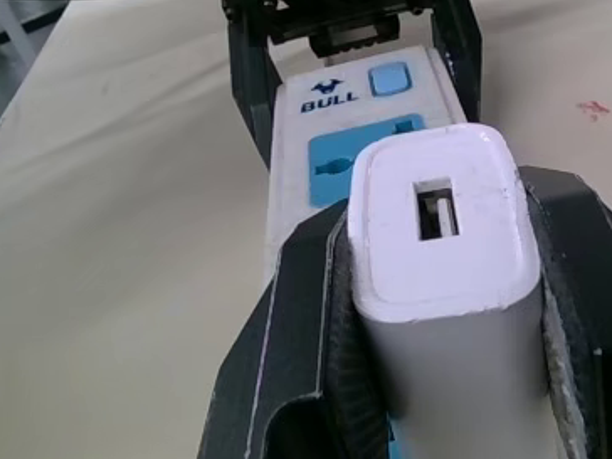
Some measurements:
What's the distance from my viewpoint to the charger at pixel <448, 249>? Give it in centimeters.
7.8 cm
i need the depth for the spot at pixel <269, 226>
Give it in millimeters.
166 mm
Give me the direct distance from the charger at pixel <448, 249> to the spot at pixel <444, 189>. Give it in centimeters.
1.3 cm
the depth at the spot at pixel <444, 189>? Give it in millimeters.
88 mm
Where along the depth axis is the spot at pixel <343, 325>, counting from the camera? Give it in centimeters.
7.1 cm
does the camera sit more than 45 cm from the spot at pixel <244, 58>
nope
